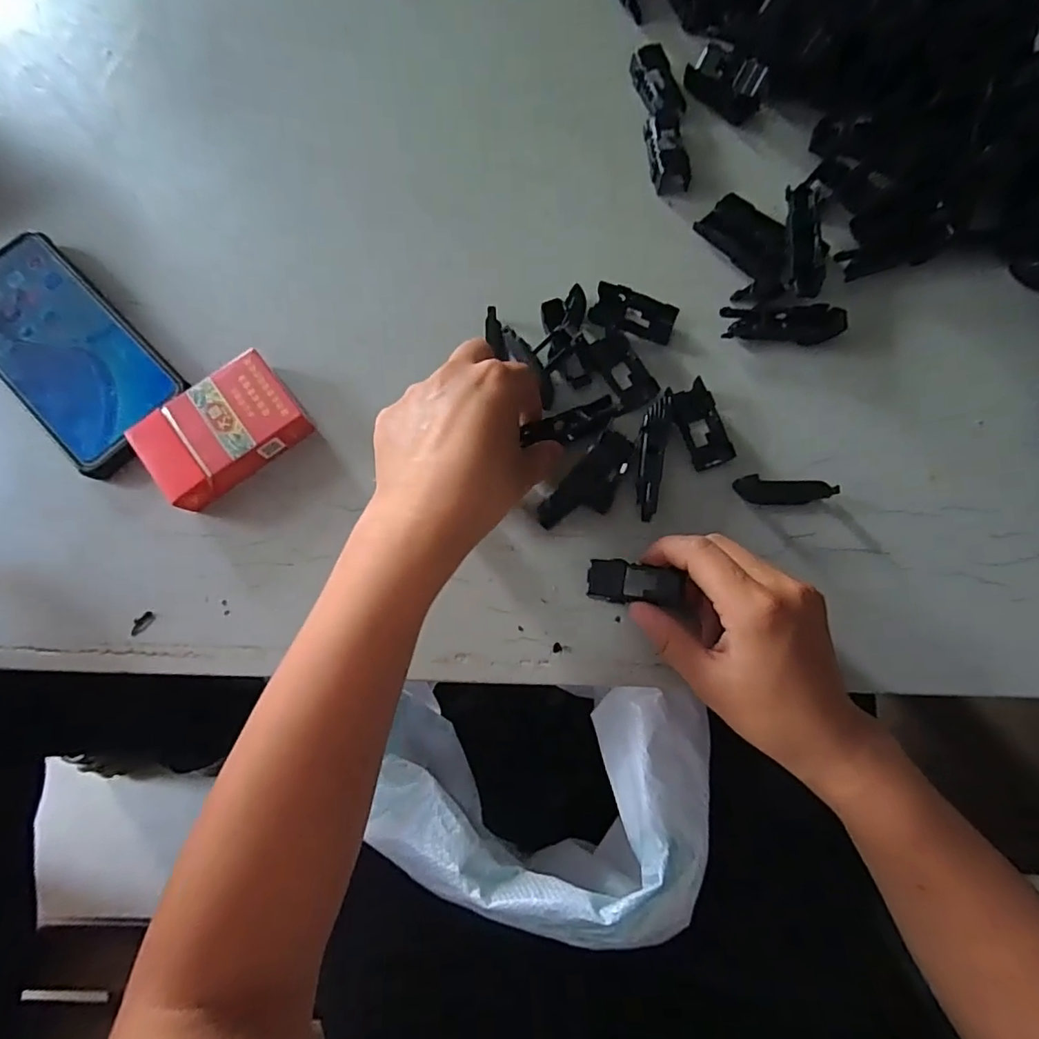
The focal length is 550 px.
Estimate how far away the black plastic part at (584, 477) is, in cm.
32.5
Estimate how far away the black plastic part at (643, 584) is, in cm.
29.7
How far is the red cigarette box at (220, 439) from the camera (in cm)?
32.9
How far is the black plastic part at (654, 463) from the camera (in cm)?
32.3
